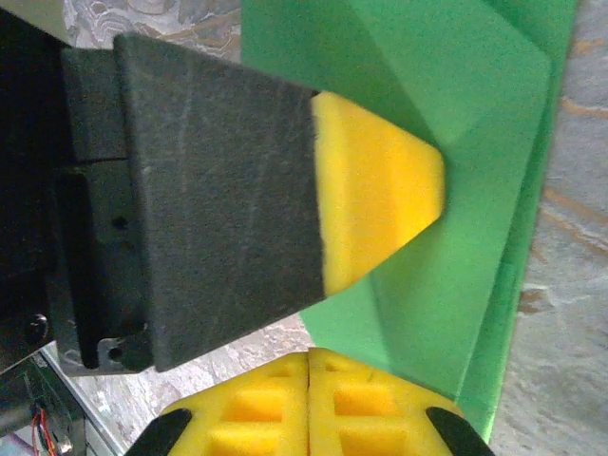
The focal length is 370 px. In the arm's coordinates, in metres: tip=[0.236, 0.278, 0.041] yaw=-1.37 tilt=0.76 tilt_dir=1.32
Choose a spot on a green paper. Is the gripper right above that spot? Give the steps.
Green paper: pixel (450, 71)
Spot straight below the gripper: (365, 334)
Offset right in the image ≈ 0.024 m
Offset up in the image ≈ 0.072 m
Image right, in the arm's axes = (cos(yaw), sin(yaw)) = (cos(-1.37), sin(-1.37)) = (0.199, -0.980)
Image up, in the arm's axes = (-sin(yaw), cos(yaw)) = (0.980, 0.199)
Move = offset right * image right + offset up * image up = 0.024 * (0.199, -0.980) + 0.072 * (0.980, 0.199) = (0.075, -0.009) m
New position = tip + move = (0.236, 0.278) + (0.075, -0.009) = (0.311, 0.269) m
Length of the move = sqrt(0.075^2 + (-0.009)^2) = 0.076 m
Lined up (within 0.02 m)? 0.076 >= 0.02, so no
